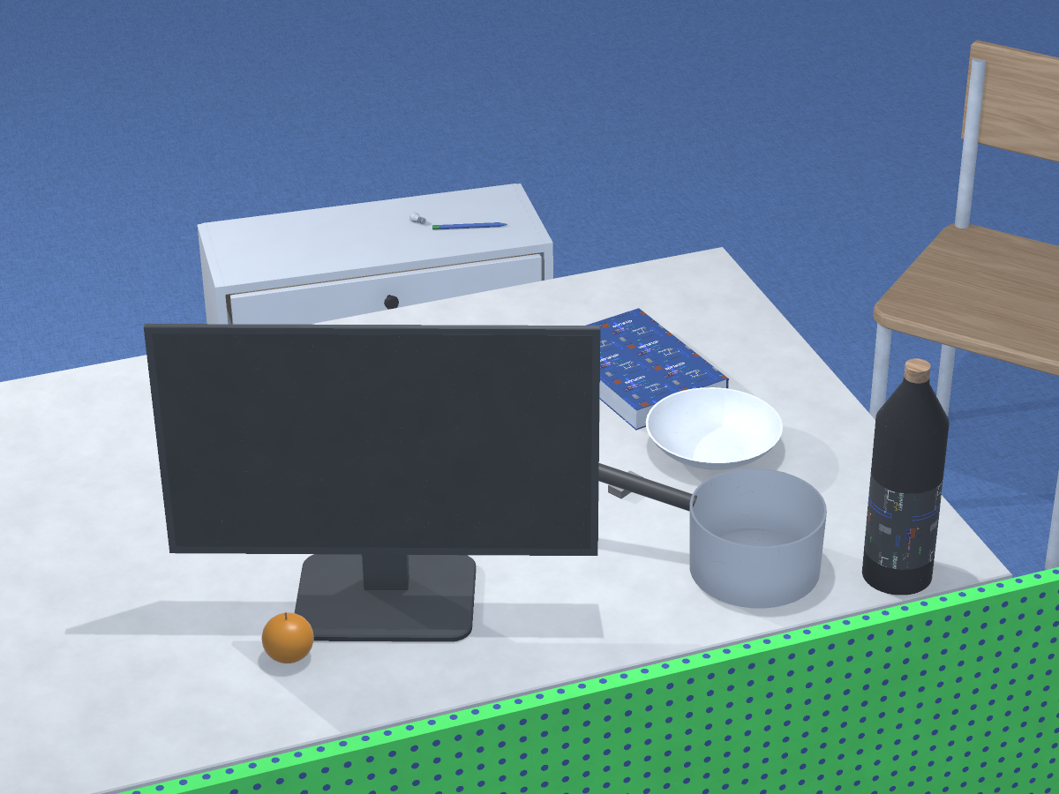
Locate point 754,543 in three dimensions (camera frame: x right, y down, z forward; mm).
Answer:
(289, 187, 2945)

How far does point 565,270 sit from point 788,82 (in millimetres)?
1184

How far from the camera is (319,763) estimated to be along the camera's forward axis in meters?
2.22

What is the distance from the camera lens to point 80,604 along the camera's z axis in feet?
9.36

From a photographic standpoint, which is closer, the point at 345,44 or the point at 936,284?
the point at 936,284

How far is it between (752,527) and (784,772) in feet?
1.86

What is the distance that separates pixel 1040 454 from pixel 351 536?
7.483ft

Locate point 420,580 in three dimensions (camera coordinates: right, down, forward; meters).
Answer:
(-0.137, 0.229, 2.875)

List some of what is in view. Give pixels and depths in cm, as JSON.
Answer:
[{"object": "pot", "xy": [746, 521], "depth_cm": 296.6}, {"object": "book", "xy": [647, 366], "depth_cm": 324.7}]

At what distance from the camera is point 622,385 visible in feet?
10.52

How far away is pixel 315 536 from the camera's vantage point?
2803 millimetres

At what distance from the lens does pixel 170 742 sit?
2.64m

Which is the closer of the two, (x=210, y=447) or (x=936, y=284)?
(x=210, y=447)

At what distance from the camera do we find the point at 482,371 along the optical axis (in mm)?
2668

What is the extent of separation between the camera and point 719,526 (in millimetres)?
2956

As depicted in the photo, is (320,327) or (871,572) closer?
(320,327)

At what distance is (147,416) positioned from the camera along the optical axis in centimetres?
320.9

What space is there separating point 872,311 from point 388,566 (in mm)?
2561
